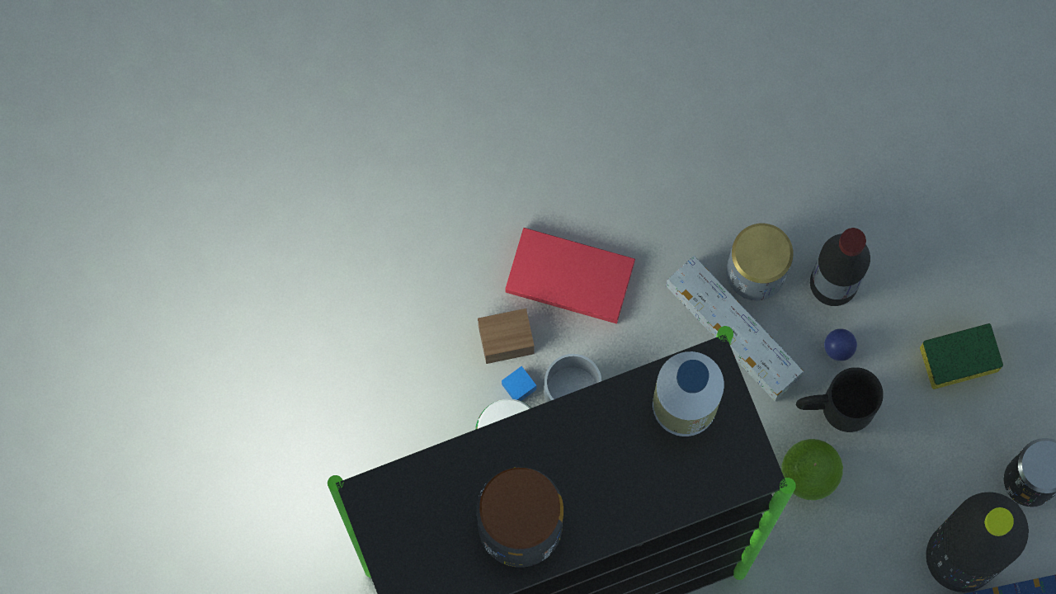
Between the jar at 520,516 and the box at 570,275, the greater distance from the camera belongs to the box.
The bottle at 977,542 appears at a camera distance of 3.51 meters.
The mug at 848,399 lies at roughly 3.81 meters from the camera.
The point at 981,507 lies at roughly 3.52 meters from the camera.
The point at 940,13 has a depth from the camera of 3.92 meters.
